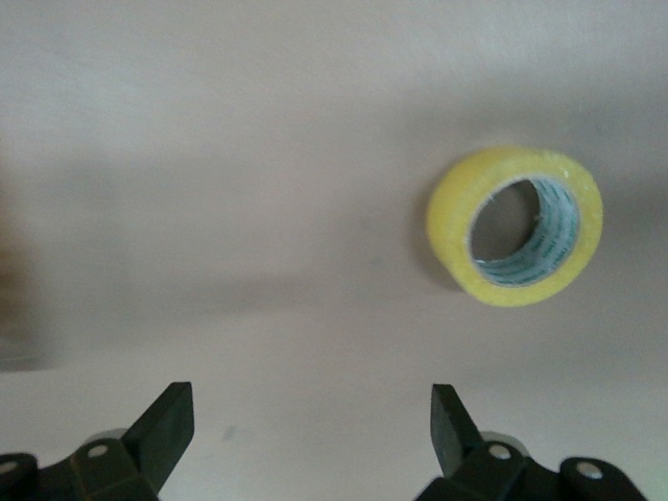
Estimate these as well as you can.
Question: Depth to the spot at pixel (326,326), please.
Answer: 34.3 centimeters.

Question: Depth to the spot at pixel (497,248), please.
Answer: 32.7 centimeters.

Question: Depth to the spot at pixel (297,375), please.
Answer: 35.8 centimeters.

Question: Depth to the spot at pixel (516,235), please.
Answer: 32.4 centimeters.

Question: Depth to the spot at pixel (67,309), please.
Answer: 32.7 centimeters.

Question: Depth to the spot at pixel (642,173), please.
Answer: 31.3 centimeters.

